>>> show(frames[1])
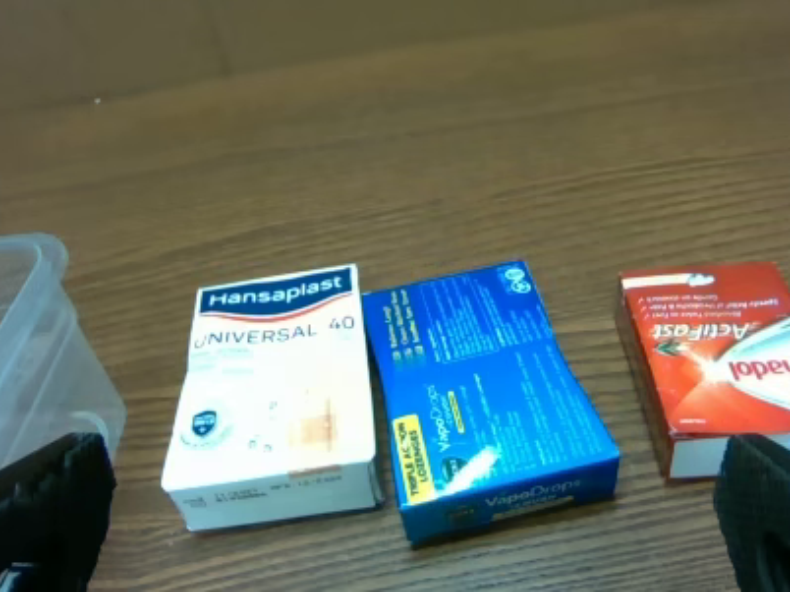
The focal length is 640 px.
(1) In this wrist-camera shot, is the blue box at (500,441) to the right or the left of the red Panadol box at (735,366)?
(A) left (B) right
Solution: (A) left
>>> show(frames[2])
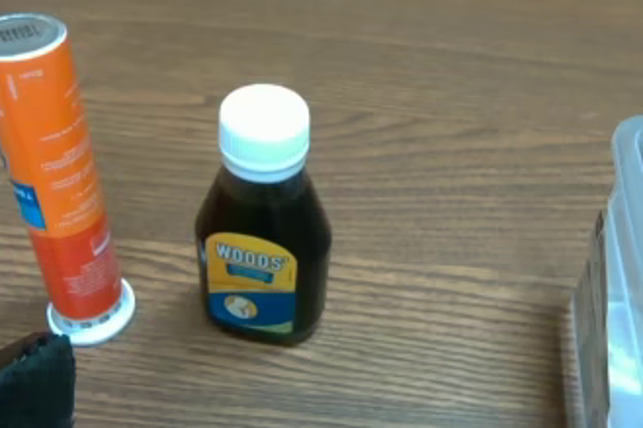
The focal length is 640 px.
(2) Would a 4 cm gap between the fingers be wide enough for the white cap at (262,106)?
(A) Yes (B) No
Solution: (A) Yes
